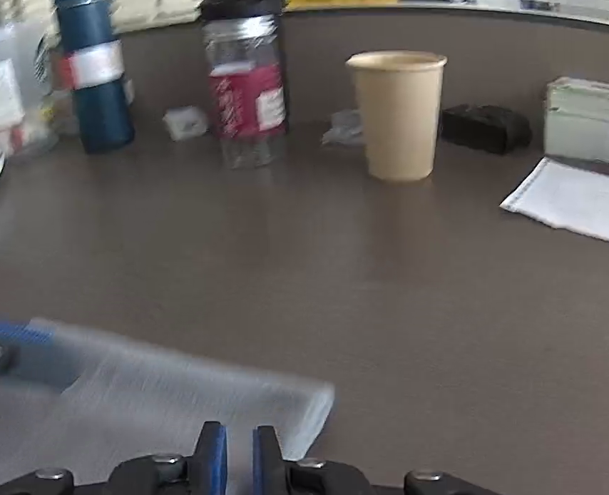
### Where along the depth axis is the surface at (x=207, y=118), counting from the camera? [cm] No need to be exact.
About 60 centimetres.

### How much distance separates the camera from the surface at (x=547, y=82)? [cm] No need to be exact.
About 49 centimetres.

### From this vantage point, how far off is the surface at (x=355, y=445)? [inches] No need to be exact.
About 7 inches.

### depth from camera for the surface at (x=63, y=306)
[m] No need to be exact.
About 0.29 metres.

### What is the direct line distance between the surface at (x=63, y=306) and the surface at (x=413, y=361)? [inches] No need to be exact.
About 8 inches.

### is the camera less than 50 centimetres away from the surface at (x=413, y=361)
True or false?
True.

